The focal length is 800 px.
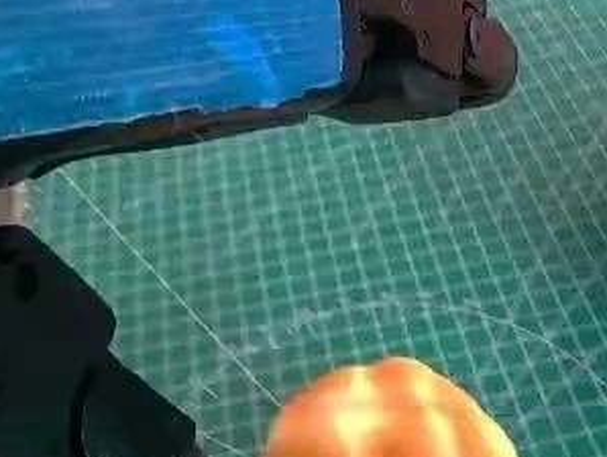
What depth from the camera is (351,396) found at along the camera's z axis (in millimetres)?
214

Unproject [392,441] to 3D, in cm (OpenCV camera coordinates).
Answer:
(2.3, 5.4, 20.1)

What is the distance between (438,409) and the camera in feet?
0.686

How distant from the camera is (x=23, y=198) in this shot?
356 millimetres

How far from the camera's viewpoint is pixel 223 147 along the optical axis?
0.361 meters

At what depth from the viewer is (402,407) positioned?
209 millimetres

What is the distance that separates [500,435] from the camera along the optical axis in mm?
214

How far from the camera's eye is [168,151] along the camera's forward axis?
1.199ft

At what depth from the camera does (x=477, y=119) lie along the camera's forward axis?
357 millimetres

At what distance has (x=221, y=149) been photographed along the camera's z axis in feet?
1.183

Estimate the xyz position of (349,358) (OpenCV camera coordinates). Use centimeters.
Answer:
(1.6, 4.5, 27.8)

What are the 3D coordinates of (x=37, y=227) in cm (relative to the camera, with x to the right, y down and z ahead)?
(-11.1, -0.1, 34.1)
